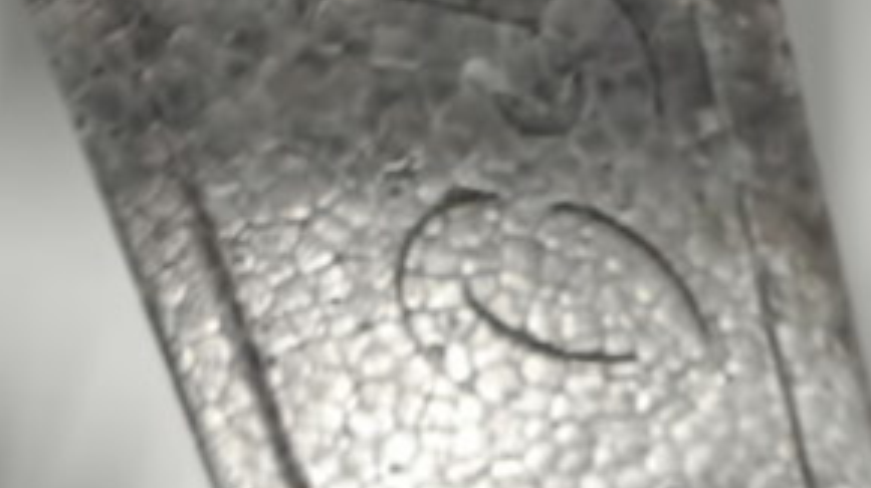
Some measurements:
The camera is 5.1 inches above the tabletop.
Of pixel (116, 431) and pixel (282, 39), pixel (116, 431) is lower.
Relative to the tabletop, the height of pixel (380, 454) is 1.1 inches.
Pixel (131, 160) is 1.1 inches above the tabletop.
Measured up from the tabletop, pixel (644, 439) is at 1.1 inches.
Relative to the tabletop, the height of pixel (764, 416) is 1.0 inches.
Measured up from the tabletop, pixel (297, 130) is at 1.0 inches.
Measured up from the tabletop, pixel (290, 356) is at 1.1 inches.
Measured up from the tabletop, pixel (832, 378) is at 1.0 inches.
